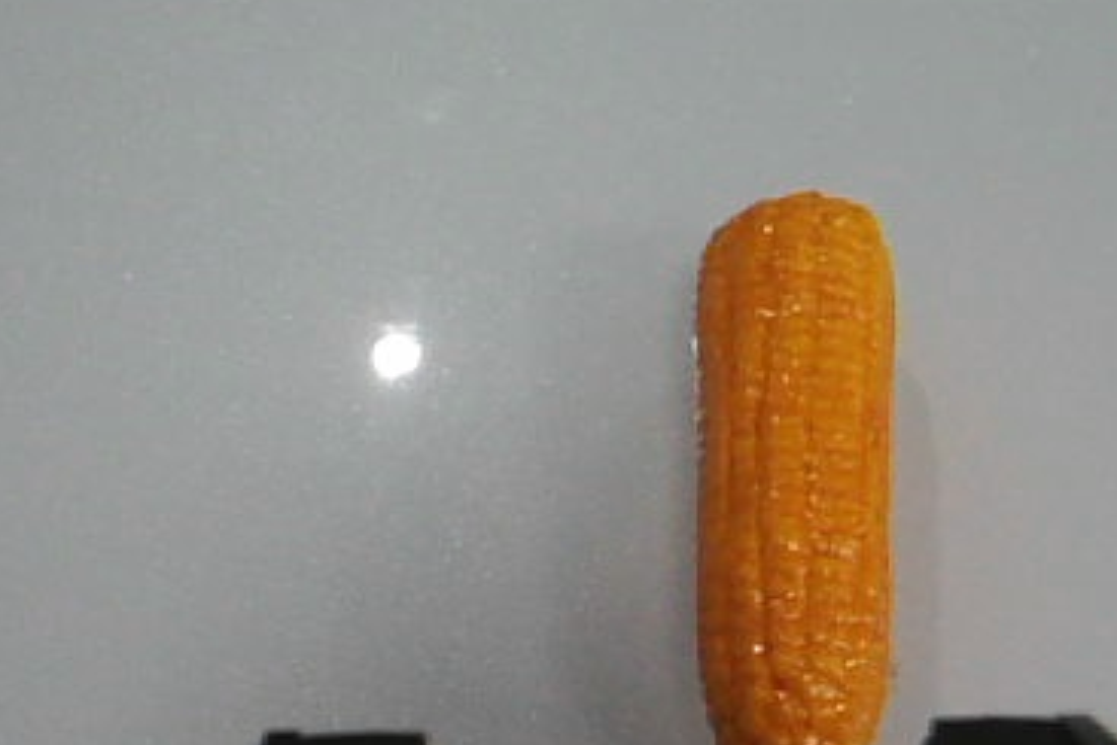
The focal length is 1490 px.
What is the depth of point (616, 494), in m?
0.34
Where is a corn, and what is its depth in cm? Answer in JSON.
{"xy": [795, 281], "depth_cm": 31.5}
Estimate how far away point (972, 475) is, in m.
0.34
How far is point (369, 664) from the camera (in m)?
0.33
